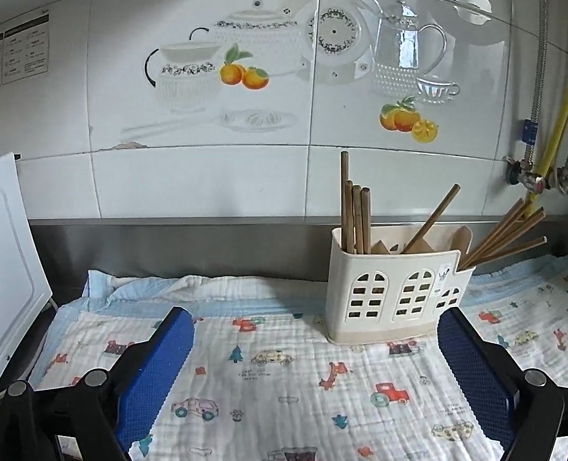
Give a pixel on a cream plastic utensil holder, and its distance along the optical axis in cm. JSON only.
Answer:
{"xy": [395, 299], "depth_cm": 36.2}

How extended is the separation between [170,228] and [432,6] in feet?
1.660

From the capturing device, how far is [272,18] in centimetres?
35.2

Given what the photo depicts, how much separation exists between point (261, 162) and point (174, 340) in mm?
365

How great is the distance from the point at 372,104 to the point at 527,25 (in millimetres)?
349

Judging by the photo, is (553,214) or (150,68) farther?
(553,214)

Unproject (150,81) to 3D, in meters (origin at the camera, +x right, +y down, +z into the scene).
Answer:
(-0.185, -0.198, 0.375)

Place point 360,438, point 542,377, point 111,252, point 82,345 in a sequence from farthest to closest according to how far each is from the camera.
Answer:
point 111,252, point 82,345, point 360,438, point 542,377

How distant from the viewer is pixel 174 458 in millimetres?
242

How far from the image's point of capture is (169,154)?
16.71 inches

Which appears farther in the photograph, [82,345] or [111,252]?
[111,252]

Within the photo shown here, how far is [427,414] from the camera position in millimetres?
286

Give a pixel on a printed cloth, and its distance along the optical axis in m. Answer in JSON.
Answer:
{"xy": [291, 410], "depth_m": 0.303}

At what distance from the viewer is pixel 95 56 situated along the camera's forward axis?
0.347 metres

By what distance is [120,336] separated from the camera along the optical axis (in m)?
0.381

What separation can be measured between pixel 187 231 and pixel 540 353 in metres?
0.554

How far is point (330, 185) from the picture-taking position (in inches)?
18.26

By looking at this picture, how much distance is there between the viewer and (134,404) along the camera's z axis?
0.070 metres

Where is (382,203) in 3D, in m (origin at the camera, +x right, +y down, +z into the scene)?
(0.153, -0.042, 0.483)
